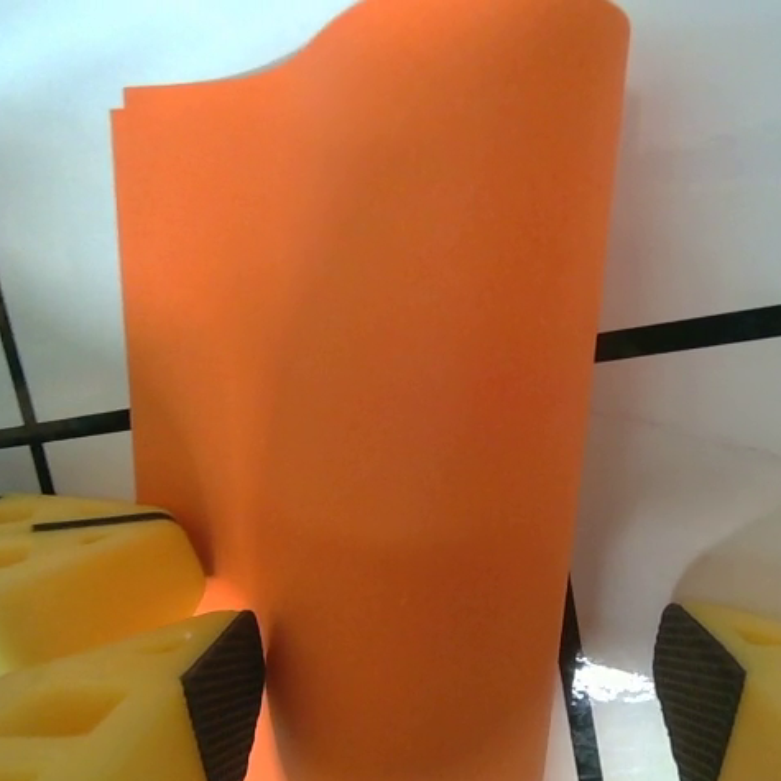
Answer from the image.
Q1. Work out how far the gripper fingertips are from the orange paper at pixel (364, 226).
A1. 59 mm

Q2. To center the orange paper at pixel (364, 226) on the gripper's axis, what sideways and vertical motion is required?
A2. 12 mm left; 56 mm up

